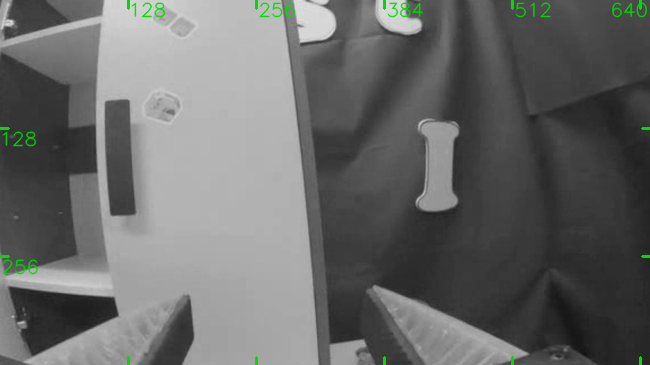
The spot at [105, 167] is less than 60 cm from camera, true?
yes
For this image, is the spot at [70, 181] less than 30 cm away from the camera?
no
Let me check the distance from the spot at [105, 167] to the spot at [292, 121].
24.8 cm
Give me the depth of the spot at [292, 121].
45.5 cm
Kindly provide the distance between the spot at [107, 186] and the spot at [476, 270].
105.5 cm
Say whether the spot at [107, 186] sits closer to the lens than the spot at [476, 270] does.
yes
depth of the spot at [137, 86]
40.9 cm
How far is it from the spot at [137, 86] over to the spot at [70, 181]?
41.8 cm
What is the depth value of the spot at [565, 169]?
94.0 cm
